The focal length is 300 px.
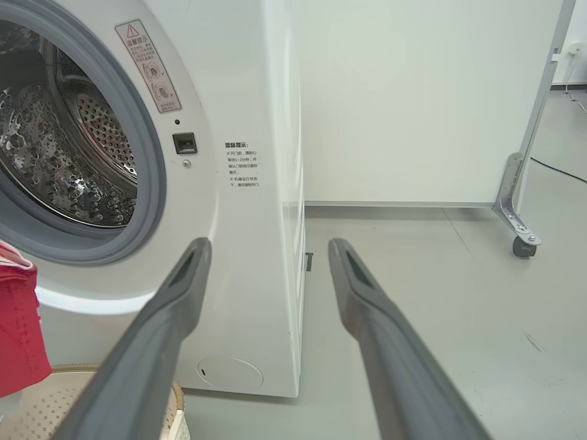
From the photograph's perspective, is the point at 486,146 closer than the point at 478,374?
No

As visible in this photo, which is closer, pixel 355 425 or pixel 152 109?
pixel 152 109

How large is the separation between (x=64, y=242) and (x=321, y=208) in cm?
81.8

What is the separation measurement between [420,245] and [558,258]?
32.8 cm

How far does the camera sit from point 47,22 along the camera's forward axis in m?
0.22

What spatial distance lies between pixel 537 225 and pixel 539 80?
44.1cm

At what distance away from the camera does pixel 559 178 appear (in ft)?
4.04

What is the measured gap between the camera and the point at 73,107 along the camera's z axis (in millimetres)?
596

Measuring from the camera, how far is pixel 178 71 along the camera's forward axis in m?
0.24

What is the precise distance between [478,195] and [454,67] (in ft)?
1.22

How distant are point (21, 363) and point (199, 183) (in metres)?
0.22

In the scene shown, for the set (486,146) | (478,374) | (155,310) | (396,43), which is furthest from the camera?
(486,146)

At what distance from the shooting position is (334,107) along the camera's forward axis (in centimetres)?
79.5

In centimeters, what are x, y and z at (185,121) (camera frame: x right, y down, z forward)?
(-9.9, -9.1, 26.7)

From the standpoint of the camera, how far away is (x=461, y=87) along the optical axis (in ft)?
2.44

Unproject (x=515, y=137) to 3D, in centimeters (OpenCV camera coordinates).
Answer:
(54.8, -20.6, 80.1)

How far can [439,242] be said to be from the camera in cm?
89.7

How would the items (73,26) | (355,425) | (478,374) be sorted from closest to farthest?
(73,26) → (355,425) → (478,374)

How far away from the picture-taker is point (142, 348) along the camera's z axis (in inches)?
2.42

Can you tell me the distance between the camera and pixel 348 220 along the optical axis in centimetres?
100.9

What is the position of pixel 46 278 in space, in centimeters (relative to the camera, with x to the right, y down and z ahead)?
(-35.8, 8.5, 39.4)

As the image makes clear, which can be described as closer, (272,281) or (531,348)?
(272,281)

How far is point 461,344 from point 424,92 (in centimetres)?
56.7
